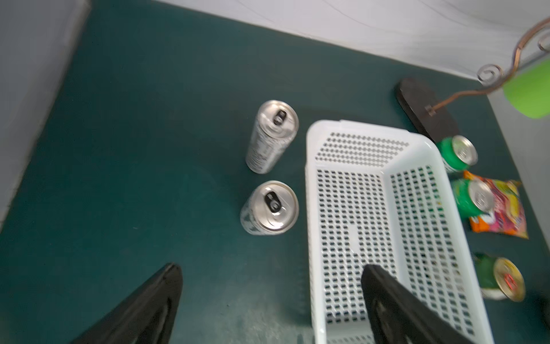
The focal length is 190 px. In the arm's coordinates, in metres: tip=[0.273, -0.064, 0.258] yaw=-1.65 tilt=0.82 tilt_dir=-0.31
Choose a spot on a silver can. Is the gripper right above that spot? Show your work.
Silver can: pixel (270, 209)
Going straight down, the gripper lands at: (237, 249)
Offset right in the picture ≈ 0.025 m
Offset up in the picture ≈ 0.045 m
Picture right, in the arm's axes = (cos(yaw), sin(yaw)) = (cos(-1.65), sin(-1.65)) = (-0.079, -0.997)
Picture up, in the arm's axes = (-sin(yaw), cos(yaw)) = (0.997, -0.079)
Move = offset right × picture right + offset up × picture up = 0.025 × (-0.079, -0.997) + 0.045 × (0.997, -0.079) = (0.043, -0.028) m
Goal = tip + move = (0.273, -0.064) + (0.043, -0.028) = (0.316, -0.092) m
Length of the move = √(0.043² + (-0.028)²) = 0.051 m
Lined up (within 0.02 m)? 0.051 ≥ 0.02, so no
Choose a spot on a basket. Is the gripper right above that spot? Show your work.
Basket: pixel (382, 213)
Going straight down, the gripper lands at: (237, 249)
Offset right in the picture ≈ 0.295 m
Offset up in the picture ≈ 0.062 m
Picture right, in the arm's axes = (cos(yaw), sin(yaw)) = (cos(-1.65), sin(-1.65)) = (-0.079, -0.997)
Picture up, in the arm's axes = (-sin(yaw), cos(yaw)) = (0.997, -0.079)
Move = offset right × picture right + offset up × picture up = 0.295 × (-0.079, -0.997) + 0.062 × (0.997, -0.079) = (0.039, -0.299) m
Goal = tip + move = (0.273, -0.064) + (0.039, -0.299) = (0.312, -0.363) m
Length of the move = √(0.039² + (-0.299)²) = 0.302 m
Lined up (within 0.02 m)? 0.302 ≥ 0.02, so no
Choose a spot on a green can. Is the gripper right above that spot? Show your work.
Green can: pixel (474, 198)
Going straight down, the gripper lands at: (237, 249)
Offset right in the picture ≈ 0.384 m
Offset up in the picture ≈ 0.074 m
Picture right, in the arm's axes = (cos(yaw), sin(yaw)) = (cos(-1.65), sin(-1.65)) = (-0.079, -0.997)
Picture up, in the arm's axes = (-sin(yaw), cos(yaw)) = (0.997, -0.079)
Move = offset right × picture right + offset up × picture up = 0.384 × (-0.079, -0.997) + 0.074 × (0.997, -0.079) = (0.043, -0.389) m
Goal = tip + move = (0.273, -0.064) + (0.043, -0.389) = (0.316, -0.453) m
Length of the move = √(0.043² + (-0.389)²) = 0.391 m
Lined up (within 0.02 m)? 0.391 ≥ 0.02, so no
